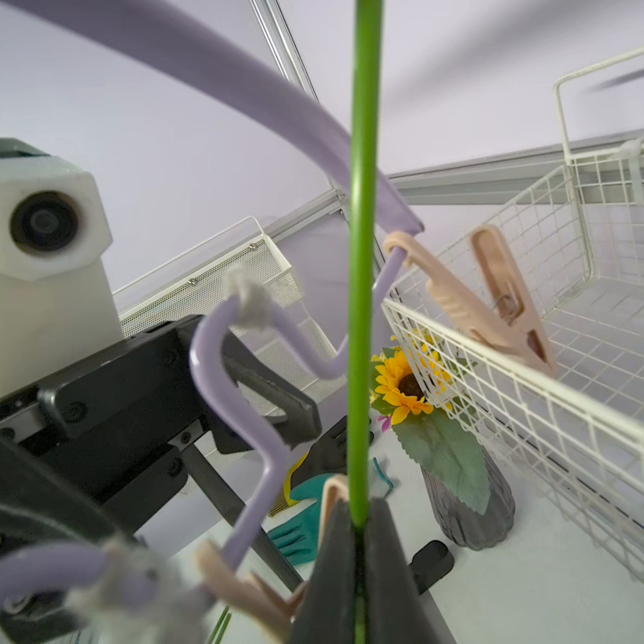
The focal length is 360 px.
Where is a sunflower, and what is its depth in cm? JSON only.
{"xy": [400, 390], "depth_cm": 33.4}
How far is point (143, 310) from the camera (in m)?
0.582
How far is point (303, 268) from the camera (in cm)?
68.9
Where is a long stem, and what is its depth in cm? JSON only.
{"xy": [364, 155], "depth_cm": 5.9}
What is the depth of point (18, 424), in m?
0.124
